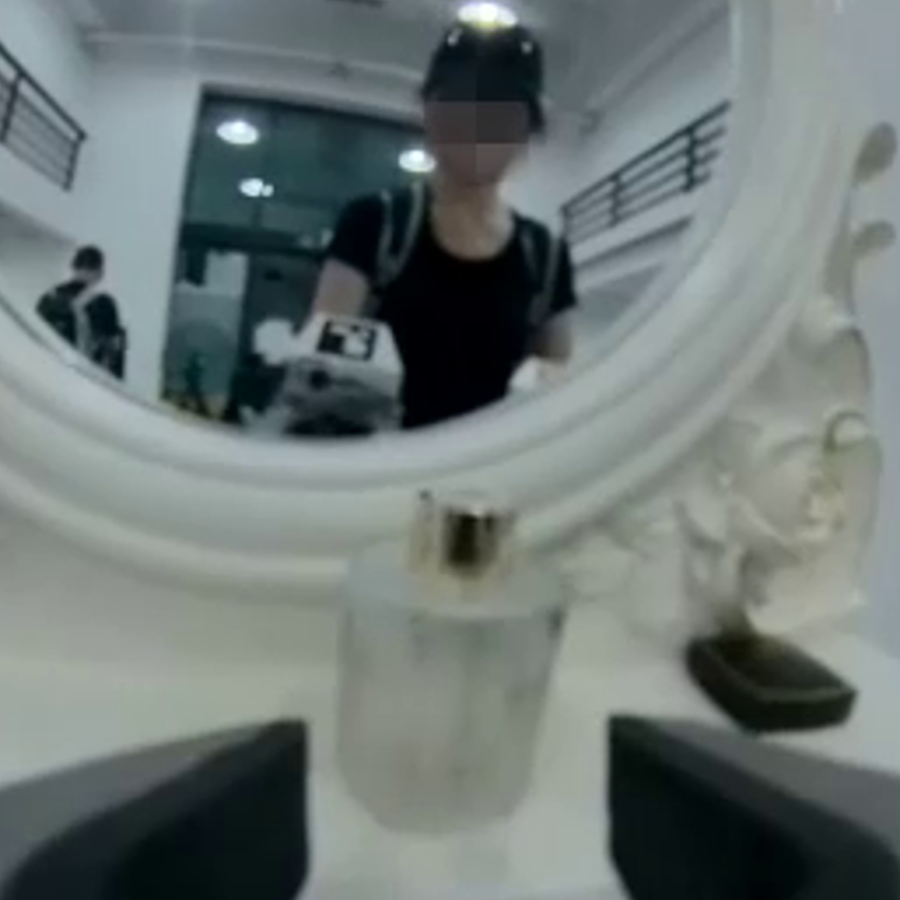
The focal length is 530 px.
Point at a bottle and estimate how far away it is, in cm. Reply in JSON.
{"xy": [450, 667], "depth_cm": 13.0}
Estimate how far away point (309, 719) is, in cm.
18.1
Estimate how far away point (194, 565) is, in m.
0.175
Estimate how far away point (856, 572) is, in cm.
27.4
